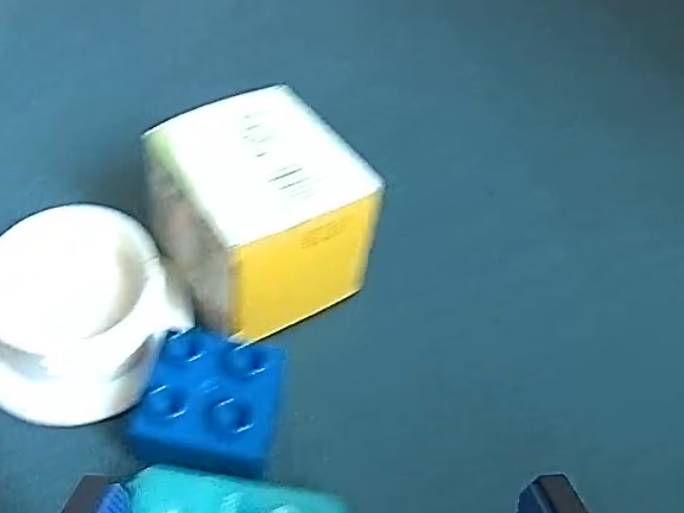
(1) Does the blue toy brick at pixel (208, 410) fit in 5cm of space side to side?
Solution: Yes.
(2) Need depth of the blue toy brick at pixel (208, 410) from the camera. In cm, please.
Solution: 16.6cm.
